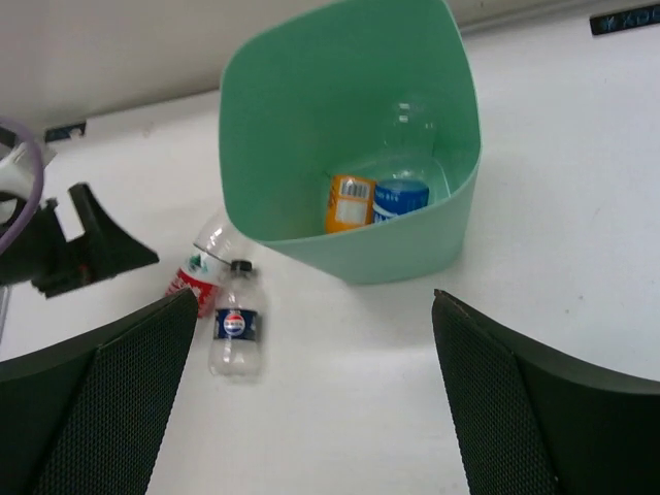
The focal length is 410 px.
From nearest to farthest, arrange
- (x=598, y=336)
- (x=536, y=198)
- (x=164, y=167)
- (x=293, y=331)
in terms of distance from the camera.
(x=598, y=336)
(x=536, y=198)
(x=293, y=331)
(x=164, y=167)

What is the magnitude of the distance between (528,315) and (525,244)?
0.085 m

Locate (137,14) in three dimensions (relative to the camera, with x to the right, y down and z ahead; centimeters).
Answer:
(-27.2, -33.7, 56.3)

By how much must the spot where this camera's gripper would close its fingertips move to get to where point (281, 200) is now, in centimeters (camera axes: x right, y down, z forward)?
(-4.5, -7.2, 27.5)

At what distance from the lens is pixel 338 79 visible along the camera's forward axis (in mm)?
420

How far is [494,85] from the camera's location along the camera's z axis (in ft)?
1.824

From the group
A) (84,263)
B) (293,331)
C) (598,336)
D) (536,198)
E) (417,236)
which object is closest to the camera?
(417,236)

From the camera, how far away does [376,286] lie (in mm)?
534

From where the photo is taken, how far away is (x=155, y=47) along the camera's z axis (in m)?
0.623

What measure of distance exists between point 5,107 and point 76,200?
1.800 feet

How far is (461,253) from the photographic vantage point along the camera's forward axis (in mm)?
512

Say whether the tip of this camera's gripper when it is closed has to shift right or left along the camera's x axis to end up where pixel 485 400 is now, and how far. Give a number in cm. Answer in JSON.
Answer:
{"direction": "right", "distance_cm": 4.5}

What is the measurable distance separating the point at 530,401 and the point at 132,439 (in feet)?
0.309

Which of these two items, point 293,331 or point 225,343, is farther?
point 293,331

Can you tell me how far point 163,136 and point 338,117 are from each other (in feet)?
1.323

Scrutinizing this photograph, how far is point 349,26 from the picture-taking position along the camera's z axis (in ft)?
1.196

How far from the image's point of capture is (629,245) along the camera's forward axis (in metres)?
0.456

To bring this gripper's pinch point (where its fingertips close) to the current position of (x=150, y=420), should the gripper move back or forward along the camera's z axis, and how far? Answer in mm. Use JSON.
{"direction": "back", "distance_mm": 38}

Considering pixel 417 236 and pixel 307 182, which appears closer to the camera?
pixel 417 236

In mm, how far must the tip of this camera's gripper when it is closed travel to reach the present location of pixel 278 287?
435

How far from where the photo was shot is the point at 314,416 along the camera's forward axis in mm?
518

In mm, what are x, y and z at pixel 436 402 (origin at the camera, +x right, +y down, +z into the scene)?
(126, 177, 478)

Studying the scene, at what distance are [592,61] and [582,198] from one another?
19.2cm

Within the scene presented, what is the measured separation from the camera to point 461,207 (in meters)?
0.312

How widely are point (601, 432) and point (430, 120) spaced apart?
1.344 feet

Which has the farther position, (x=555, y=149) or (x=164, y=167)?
(x=164, y=167)

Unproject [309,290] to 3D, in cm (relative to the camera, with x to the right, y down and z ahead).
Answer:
(-2.8, 5.1, 56.3)
